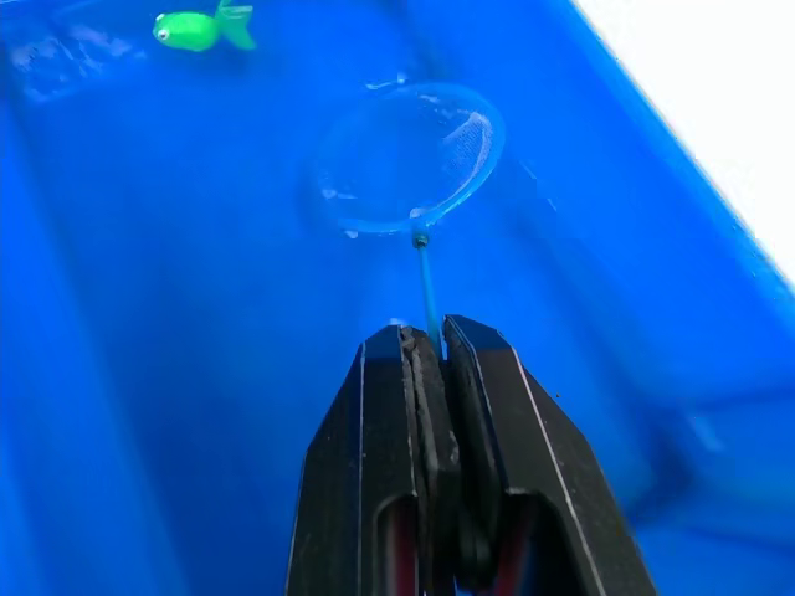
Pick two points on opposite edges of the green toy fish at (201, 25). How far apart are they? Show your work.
Actual size: about 3.7 cm
Edge pixels: (154, 28), (246, 24)
Size in the image = sqrt((246 - 154)^2 + (28 - 24)^2) = 92 px
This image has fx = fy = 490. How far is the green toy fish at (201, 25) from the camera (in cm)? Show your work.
Depth = focal length * actual size / size in the image = 490 * 3.7 / 92 = 19.7 cm
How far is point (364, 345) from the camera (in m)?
0.08
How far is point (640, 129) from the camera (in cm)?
11.7
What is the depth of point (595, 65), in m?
0.12
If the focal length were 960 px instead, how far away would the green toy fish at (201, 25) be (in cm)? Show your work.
Depth = focal length * actual size / size in the image = 960 * 3.7 / 92 = 38.6 cm
